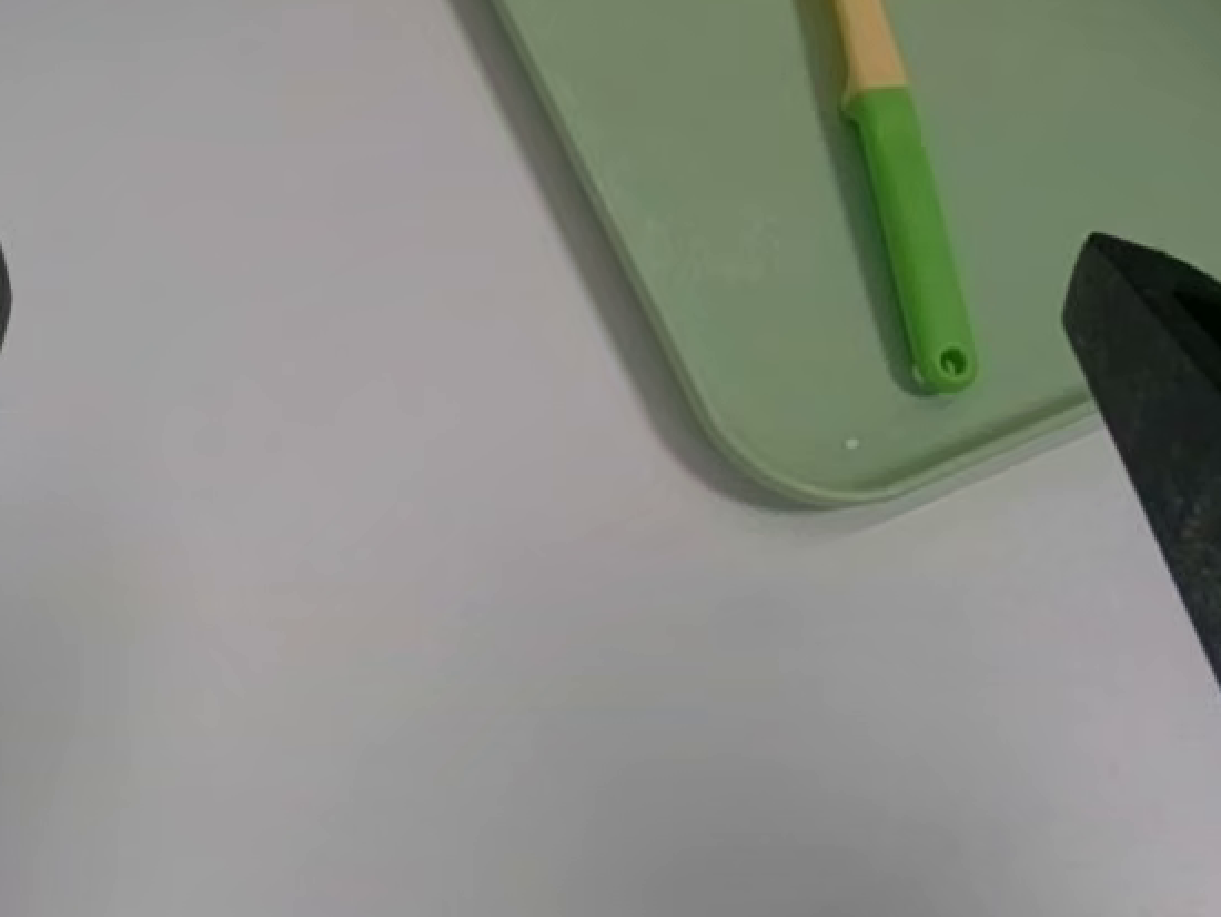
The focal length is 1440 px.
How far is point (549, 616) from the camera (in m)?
0.310
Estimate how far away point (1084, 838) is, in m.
0.302
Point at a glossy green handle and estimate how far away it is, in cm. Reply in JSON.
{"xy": [882, 109], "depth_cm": 34.7}
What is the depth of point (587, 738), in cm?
30.1
